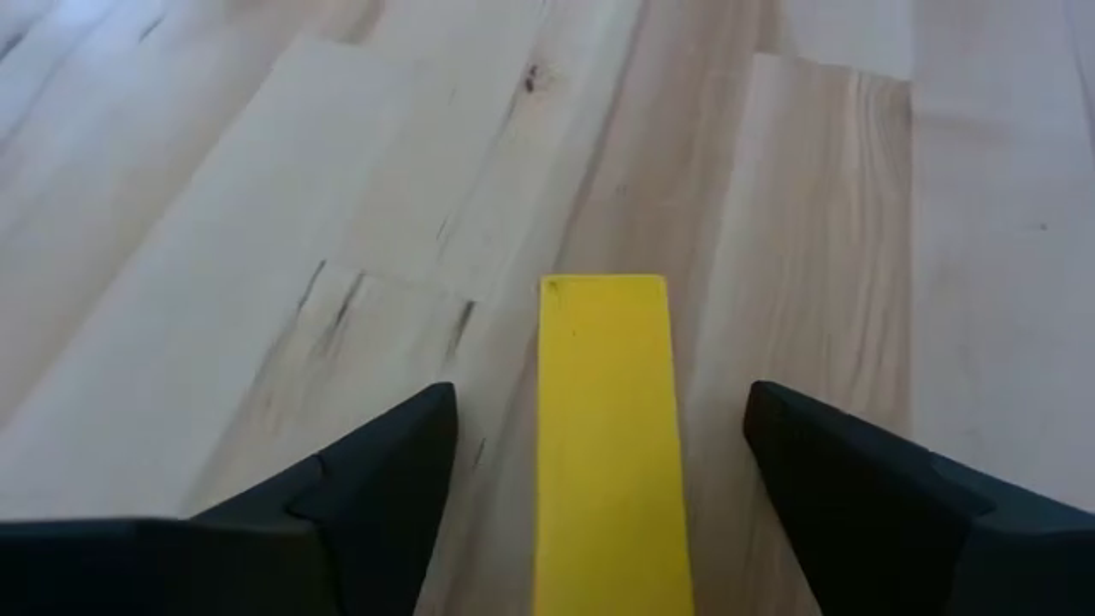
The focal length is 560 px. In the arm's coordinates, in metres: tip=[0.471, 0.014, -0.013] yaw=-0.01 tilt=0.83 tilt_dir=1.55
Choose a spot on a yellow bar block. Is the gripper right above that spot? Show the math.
Yellow bar block: pixel (608, 449)
Spot straight below the gripper: (604, 410)
Gap right in the picture ≈ -0.002 m
Gap up in the picture ≈ -0.012 m
Picture right, in the arm's axes = (cos(yaw), sin(yaw)) = (cos(-0.01), sin(-0.01)) = (1.000, -0.010)
Picture up, in the arm's axes = (-sin(yaw), cos(yaw)) = (0.010, 1.000)
Move = gap right · picture right + gap up · picture up = -0.002 · (1.000, -0.010) + (-0.012) · (0.010, 1.000) = (-0.002, -0.012) m
Target = tip + move = (0.471, 0.014) + (-0.002, -0.012) = (0.469, 0.002) m
Length of the move = √((-0.002)² + (-0.012)²) = 0.012 m
Lined up (within 0.02 m)? 0.012 < 0.02, so yes
